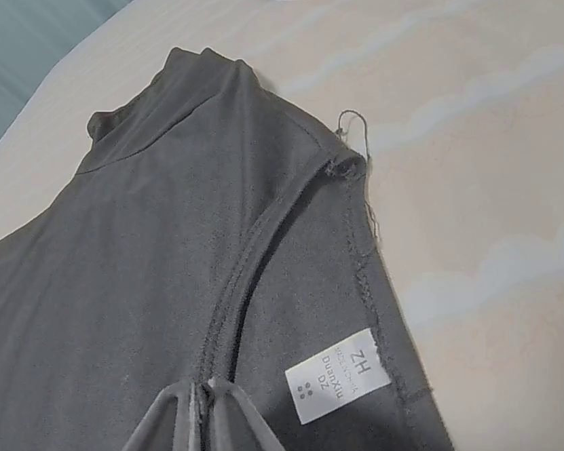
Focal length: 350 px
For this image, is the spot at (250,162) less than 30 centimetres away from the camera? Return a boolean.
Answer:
True
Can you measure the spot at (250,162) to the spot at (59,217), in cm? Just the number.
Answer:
19.4
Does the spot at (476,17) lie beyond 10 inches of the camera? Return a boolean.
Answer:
False
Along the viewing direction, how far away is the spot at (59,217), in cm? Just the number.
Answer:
25.7
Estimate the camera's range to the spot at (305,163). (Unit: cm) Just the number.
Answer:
16.4
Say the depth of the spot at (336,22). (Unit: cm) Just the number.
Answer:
23.4
